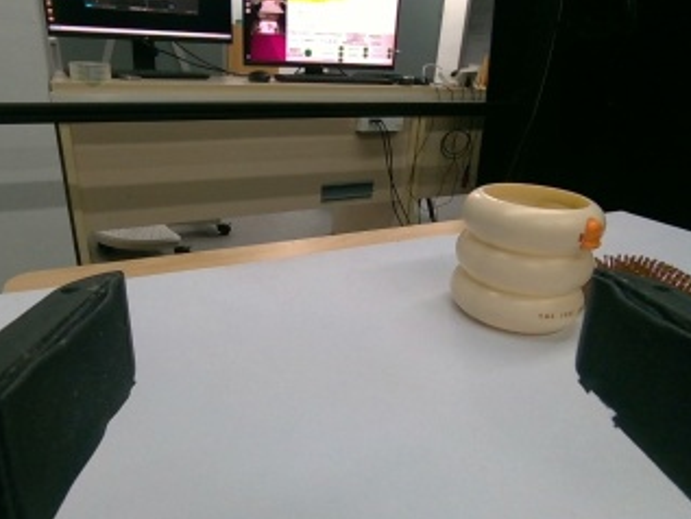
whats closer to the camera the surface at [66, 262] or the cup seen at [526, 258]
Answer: the cup seen at [526, 258]
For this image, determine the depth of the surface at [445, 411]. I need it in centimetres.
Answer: 28.7 centimetres
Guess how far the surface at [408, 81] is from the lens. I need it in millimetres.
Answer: 1726 millimetres
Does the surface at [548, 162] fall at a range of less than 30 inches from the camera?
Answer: nope
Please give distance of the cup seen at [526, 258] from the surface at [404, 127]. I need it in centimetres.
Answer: 144.6 centimetres
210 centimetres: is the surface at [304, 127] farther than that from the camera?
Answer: nope
